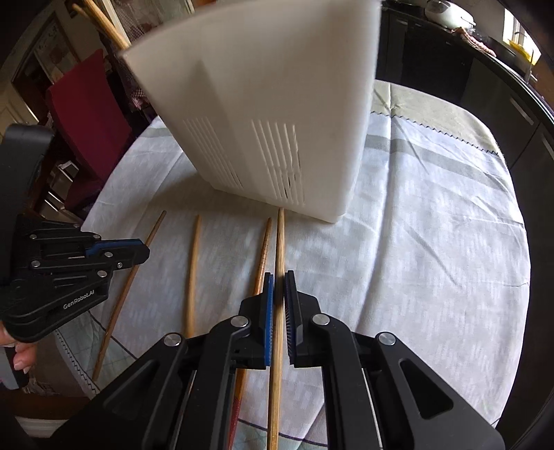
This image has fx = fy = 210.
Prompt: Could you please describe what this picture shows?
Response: A black gripper is closed around a thin wooden stick above a cloth-covered table, with more sticks lying on the cloth and a large white container overhead.

Prompt: In this picture, how far from the camera is the point @ <262, 252>, in mm?
Response: I'd estimate 171 mm.

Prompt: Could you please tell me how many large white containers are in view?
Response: There is one large white container.

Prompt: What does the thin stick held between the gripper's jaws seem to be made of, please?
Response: It seems to be made of wood.

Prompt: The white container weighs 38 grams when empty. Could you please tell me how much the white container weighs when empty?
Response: 38 grams

